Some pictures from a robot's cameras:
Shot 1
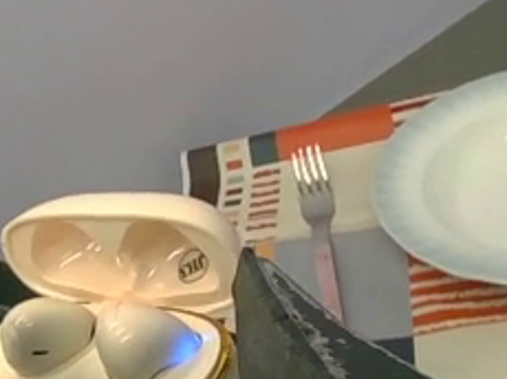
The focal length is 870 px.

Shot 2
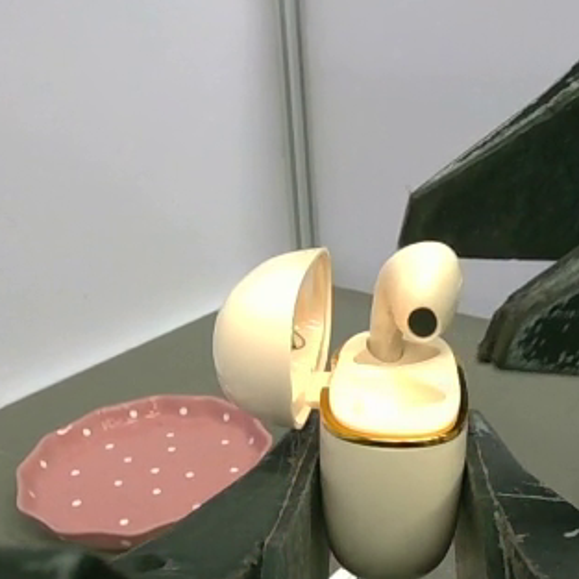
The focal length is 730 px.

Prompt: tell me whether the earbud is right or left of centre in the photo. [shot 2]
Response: Right

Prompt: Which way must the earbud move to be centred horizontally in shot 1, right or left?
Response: Right

